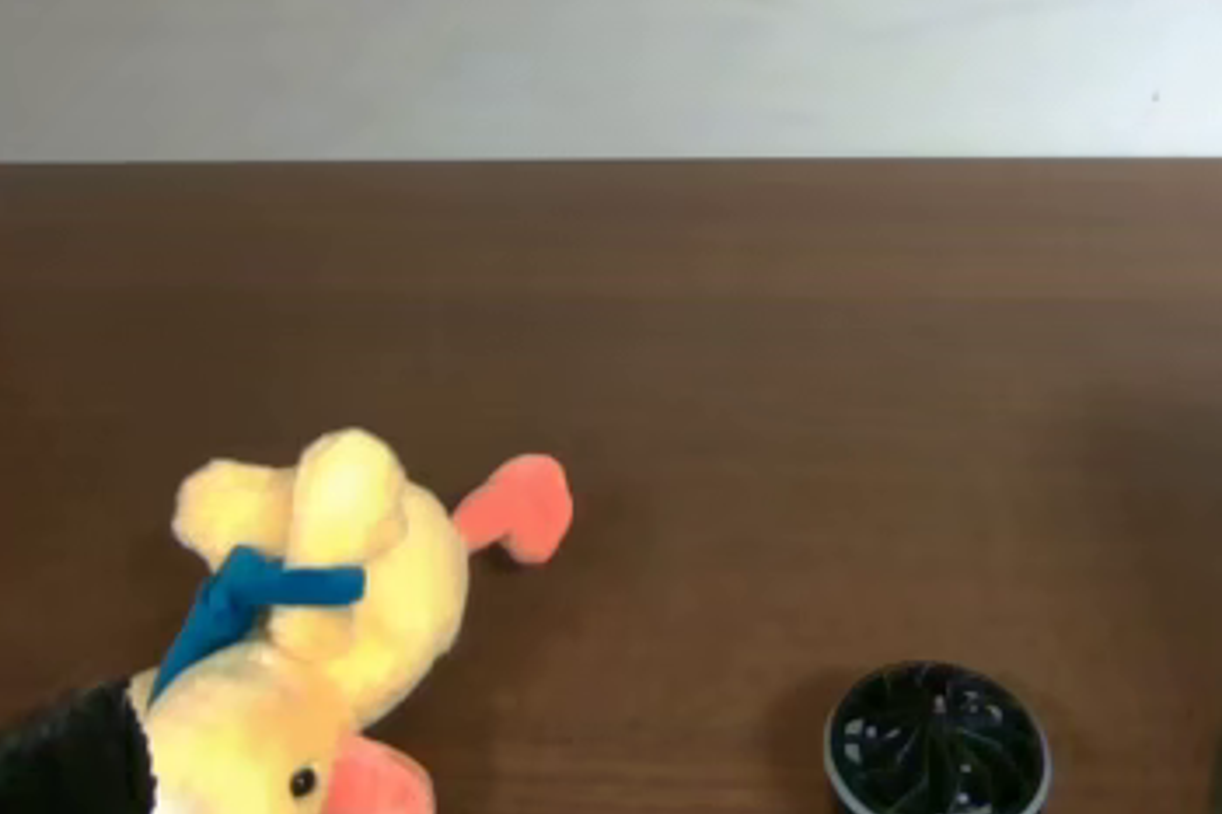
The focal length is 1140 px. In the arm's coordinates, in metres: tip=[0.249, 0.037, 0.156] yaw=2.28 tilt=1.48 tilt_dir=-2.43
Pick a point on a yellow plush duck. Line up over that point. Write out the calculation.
Yellow plush duck: pixel (329, 602)
Going straight down, the gripper lands: below the image
Offset right in the image ~ -0.090 m
Offset up in the image ~ 0.131 m
Image right, in the arm's axes = (cos(yaw), sin(yaw)) = (cos(2.28), sin(2.28)) = (-0.651, 0.759)
Image up, in the arm's axes = (-sin(yaw), cos(yaw)) = (-0.759, -0.651)
Move = offset right * image right + offset up * image up = -0.090 * (-0.651, 0.759) + 0.131 * (-0.759, -0.651) = (-0.041, -0.154) m
Target = tip + move = (0.249, 0.037) + (-0.041, -0.154) = (0.208, -0.117) m
Length of the move = sqrt((-0.041)**2 + (-0.154)**2) = 0.159 m
Lined up before moving (within 0.02 m)? 0.159 >= 0.02, so no
